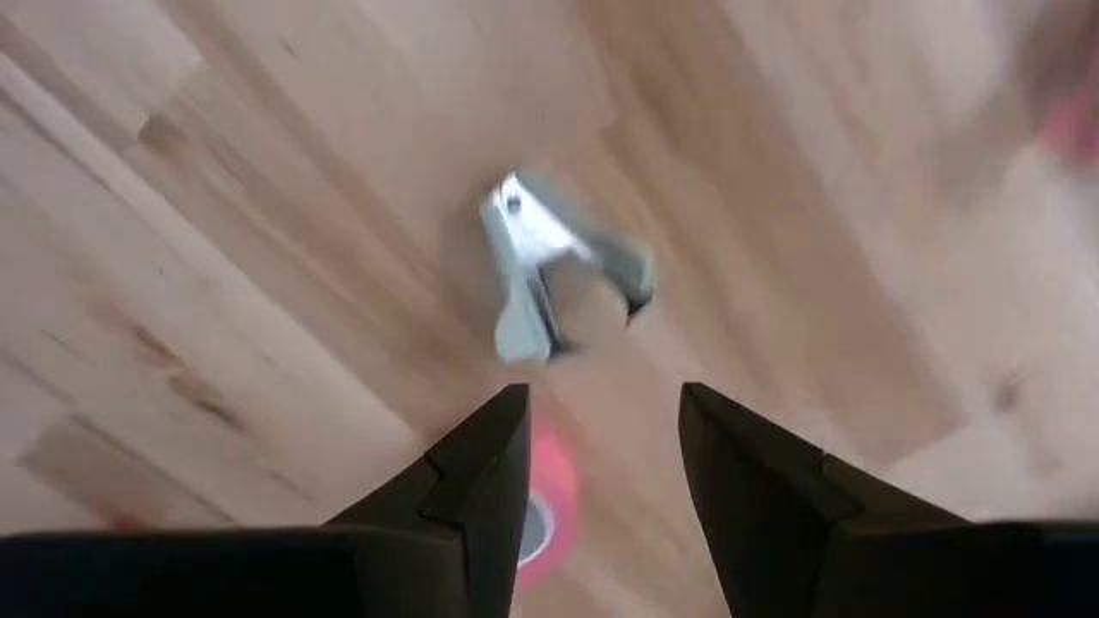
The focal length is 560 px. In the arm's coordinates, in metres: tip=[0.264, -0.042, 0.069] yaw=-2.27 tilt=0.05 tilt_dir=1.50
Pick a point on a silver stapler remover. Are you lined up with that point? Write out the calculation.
Silver stapler remover: at (534, 230)
Where the gripper would land: (602, 276)
Error right in the picture: about -0.021 m
Error up in the picture: about 0.016 m
Picture right, in the arm's axes = (cos(yaw), sin(yaw)) = (cos(-2.27), sin(-2.27)) = (-0.644, -0.765)
Picture up, in the arm's axes = (-sin(yaw), cos(yaw)) = (0.765, -0.644)
Move = error right * picture right + error up * picture up = -0.021 * (-0.644, -0.765) + 0.016 * (0.765, -0.644) = (0.026, 0.006) m
New position = tip + move = (0.264, -0.042) + (0.026, 0.006) = (0.290, -0.036) m
Length of the move = sqrt(0.026^2 + 0.006^2) = 0.027 m
Lined up (within 0.02 m)? 0.027 >= 0.02, so no
